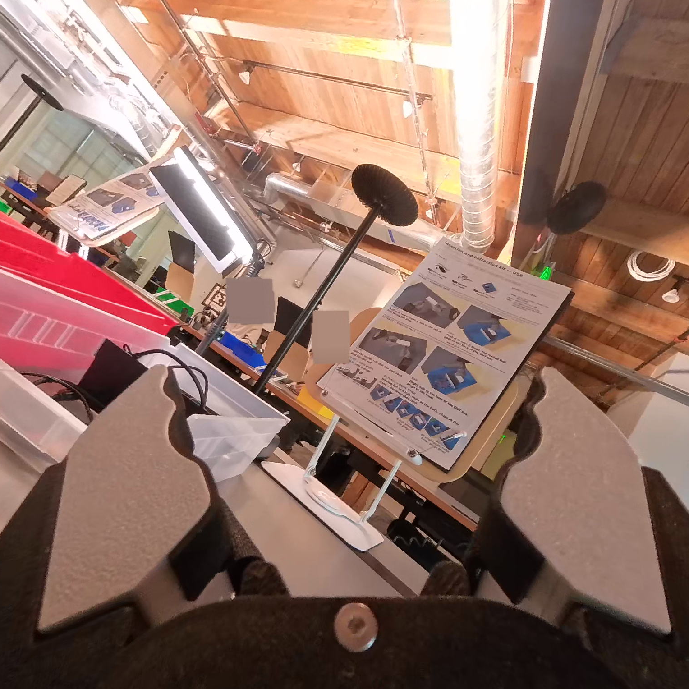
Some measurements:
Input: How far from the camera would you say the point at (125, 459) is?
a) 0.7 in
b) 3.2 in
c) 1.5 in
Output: b
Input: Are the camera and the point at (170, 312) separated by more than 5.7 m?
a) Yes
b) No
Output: b
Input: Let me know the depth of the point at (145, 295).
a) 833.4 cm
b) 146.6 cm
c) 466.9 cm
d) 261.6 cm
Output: d
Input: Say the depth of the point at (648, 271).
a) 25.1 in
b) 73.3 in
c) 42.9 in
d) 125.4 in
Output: d
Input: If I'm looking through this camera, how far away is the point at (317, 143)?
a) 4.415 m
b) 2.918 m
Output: a
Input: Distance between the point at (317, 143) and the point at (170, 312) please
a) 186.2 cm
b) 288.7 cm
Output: b
